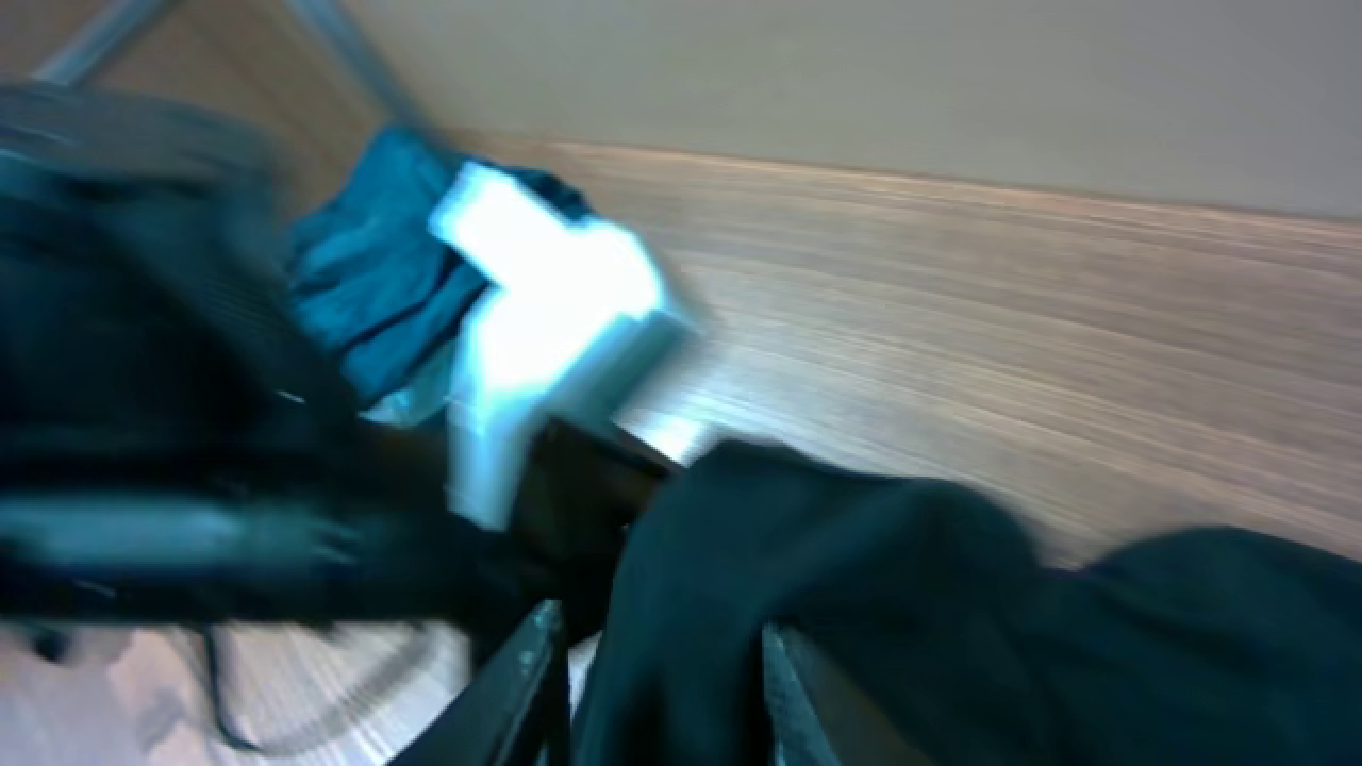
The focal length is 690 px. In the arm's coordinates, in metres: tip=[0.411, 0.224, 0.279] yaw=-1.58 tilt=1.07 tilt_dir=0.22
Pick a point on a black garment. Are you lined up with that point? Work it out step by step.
Black garment: at (1171, 656)
Spot straight below the gripper: below the image
Offset right in the image ≈ 0.116 m
Offset up in the image ≈ 0.044 m
Image right, in the arm's axes = (cos(yaw), sin(yaw)) = (cos(-1.58), sin(-1.58)) = (-0.009, -1.000)
Image up, in the arm's axes = (-sin(yaw), cos(yaw)) = (1.000, -0.009)
Move = offset right × image right + offset up × image up = 0.116 × (-0.009, -1.000) + 0.044 × (1.000, -0.009) = (0.043, -0.116) m
New position = tip + move = (0.411, 0.224) + (0.043, -0.116) = (0.454, 0.108) m
Length of the move = √(0.043² + (-0.116)²) = 0.124 m
Lined up (within 0.02 m)? 0.124 ≥ 0.02, so no
